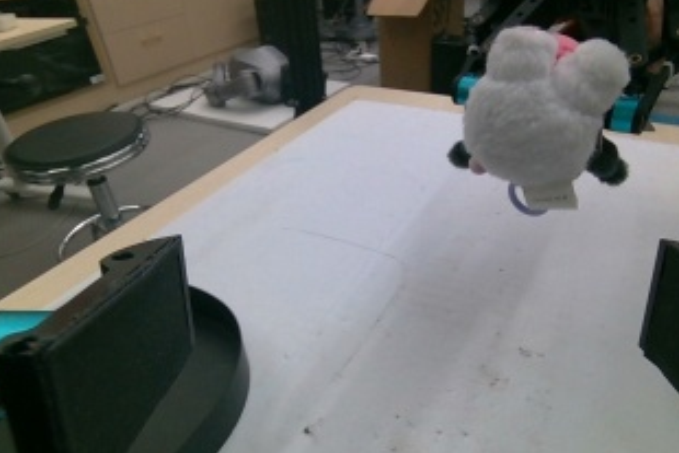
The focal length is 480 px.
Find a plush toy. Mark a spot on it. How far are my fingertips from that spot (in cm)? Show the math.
Where the fingertips would meet: at (408, 261), depth ≈ 11.4 cm
Plush toy: at (546, 93), depth ≈ 15.6 cm
Forward = object depth - fingertip depth = 15.6 - 11.4 = 4.2 cm
Right of the fingertips ≈ 4.9 cm
Down from the fingertips ≈ -5.2 cm
Total distance = √(forward² + right² + down²) = √(4.2² + 4.9² + (-5.2)²) = 8.3 cm
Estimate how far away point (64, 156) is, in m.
1.054
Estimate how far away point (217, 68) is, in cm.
259.5
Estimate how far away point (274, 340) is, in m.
0.329
